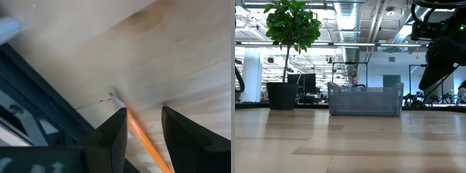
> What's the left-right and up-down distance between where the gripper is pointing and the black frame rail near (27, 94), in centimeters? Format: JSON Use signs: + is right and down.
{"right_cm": -8.4, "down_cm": -1.0}
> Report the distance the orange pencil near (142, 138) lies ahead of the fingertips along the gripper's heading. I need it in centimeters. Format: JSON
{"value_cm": 1.5}
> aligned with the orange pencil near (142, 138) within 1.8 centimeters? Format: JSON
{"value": false}
